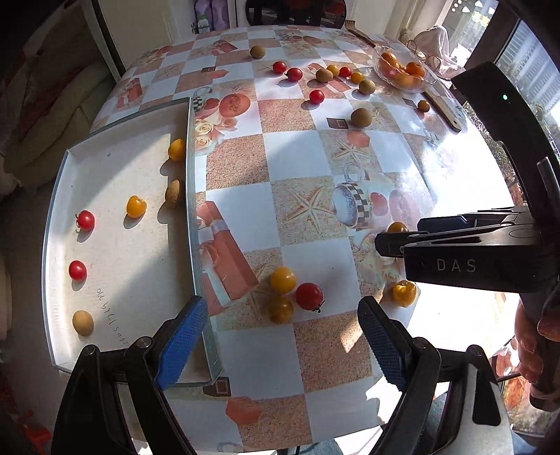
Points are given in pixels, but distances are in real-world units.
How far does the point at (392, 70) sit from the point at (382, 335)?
Going straight from the point at (382, 335) to the point at (392, 70) covers 37.4 cm.
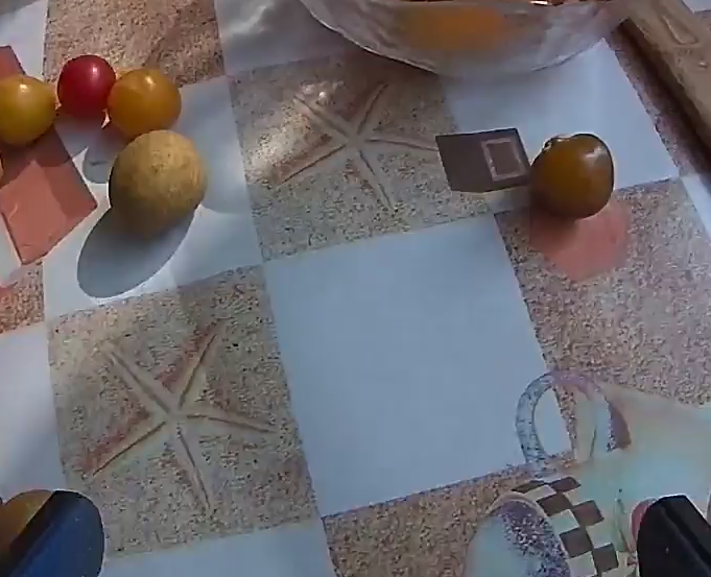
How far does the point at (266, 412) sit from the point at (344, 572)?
Going straight from the point at (344, 572) to the point at (266, 412) covers 4.3 cm.
